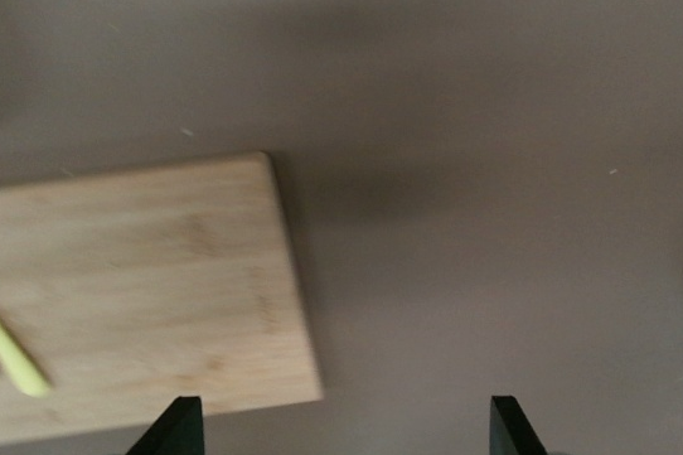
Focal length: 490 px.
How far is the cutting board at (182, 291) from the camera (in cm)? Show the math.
Real span ≈ 22.4 cm
Edge pixels: (0, 316), (292, 276)
Span in the image = √((292 − 0)² + (316 − 276)²) = 295 px
Depth = focal length × real span ÷ span in the image = 490 × 22.4 ÷ 295 = 37.2 cm
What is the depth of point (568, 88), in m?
0.335
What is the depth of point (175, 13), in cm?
29.0
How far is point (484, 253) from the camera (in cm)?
39.6
